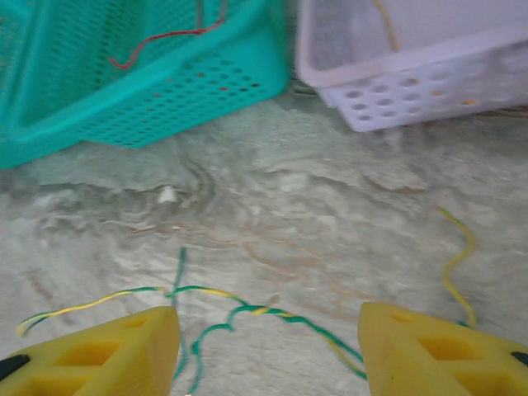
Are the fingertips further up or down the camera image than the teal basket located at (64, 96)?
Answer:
The fingertips are further down in the camera image.
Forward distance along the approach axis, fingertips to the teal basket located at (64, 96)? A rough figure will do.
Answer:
The forward offset of the teal basket from the gripper's fingertips along the tool axis is 261 mm.
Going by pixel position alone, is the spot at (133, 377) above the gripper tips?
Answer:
No.
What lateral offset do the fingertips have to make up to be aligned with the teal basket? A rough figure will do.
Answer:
Measured left/right from the fingertips, the teal basket sits 199 mm to the left.
